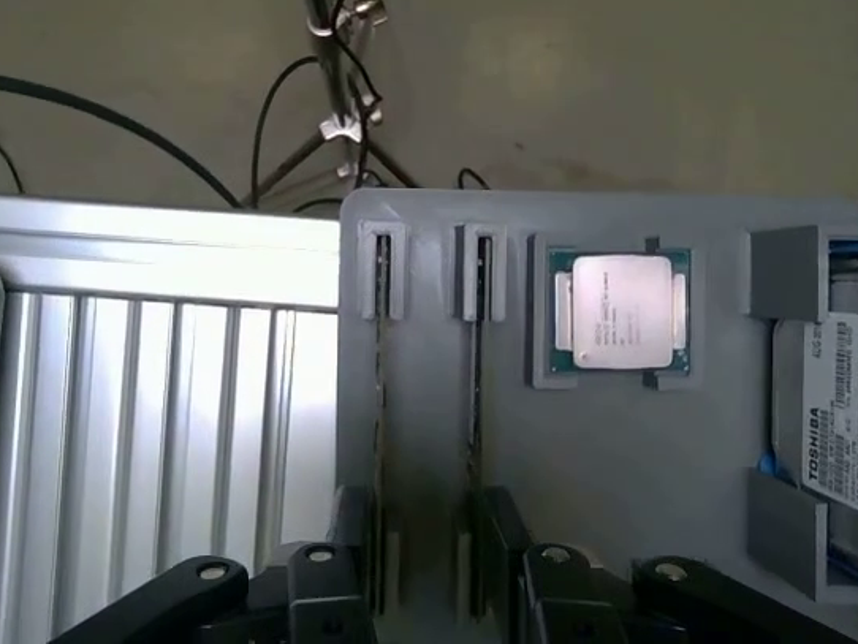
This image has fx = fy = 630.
Prompt: Reading the picture upward from its lower edge, which comes last, the CPU or the Toshiba hard drive?
A) the Toshiba hard drive
B) the CPU
Response: B) the CPU

Prompt: If the Toshiba hard drive got shoved away from the CPU, would it move to the right from the camera's view?
A) no
B) yes
Response: B) yes

Prompt: If this image loads line by line from the bottom up, which of the CPU or the Toshiba hard drive appears on screen first?
A) the CPU
B) the Toshiba hard drive
Response: B) the Toshiba hard drive

Prompt: If the Toshiba hard drive and the CPU got mixed up and traded places, where would the CPU sit relative to the Toshiba hard drive afterward, left or right?
A) right
B) left
Response: A) right

Prompt: If the robot kept only the left half of the image, would the part of the grey tray at (x=613, y=470) still be visible?
A) no
B) yes
Response: A) no

